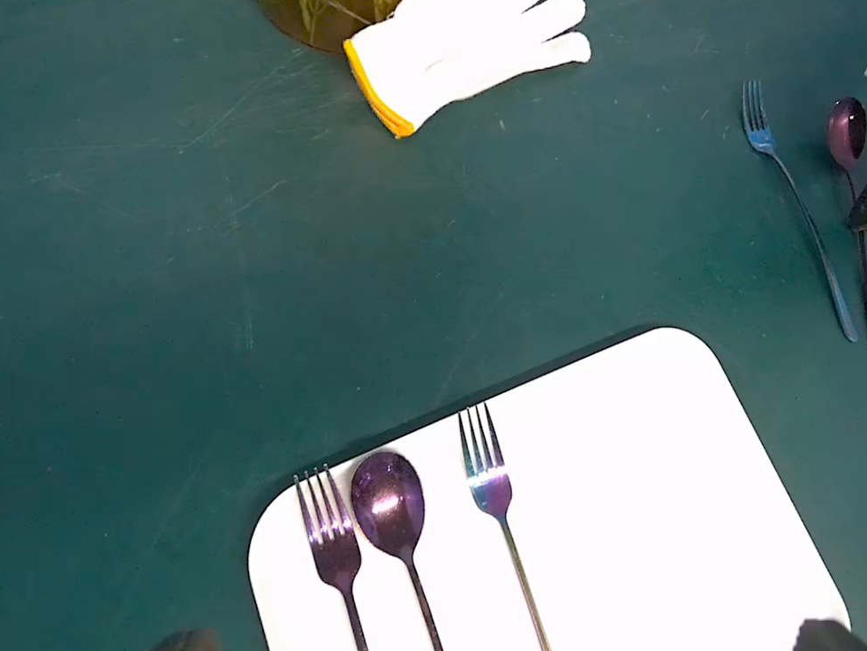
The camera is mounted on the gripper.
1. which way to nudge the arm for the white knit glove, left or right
The white knit glove? left.
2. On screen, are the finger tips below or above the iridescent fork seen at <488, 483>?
In the picture, the finger tips are below the iridescent fork seen at <488, 483>.
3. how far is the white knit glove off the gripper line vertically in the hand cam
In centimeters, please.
You need 4.9 centimeters up.
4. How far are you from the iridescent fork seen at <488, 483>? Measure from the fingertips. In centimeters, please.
25.5 centimeters.
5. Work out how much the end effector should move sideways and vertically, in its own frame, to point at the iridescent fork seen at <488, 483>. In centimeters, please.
You'd move 1.1 centimeters left and 16.0 centimeters down.
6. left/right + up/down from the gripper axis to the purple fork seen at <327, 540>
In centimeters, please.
Move the gripper 9.6 centimeters left and 16.5 centimeters down.
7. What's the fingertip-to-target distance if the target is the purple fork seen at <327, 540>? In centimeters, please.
Distance is 25.2 centimeters.
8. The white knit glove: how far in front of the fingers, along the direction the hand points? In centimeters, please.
About 40.1 centimeters.
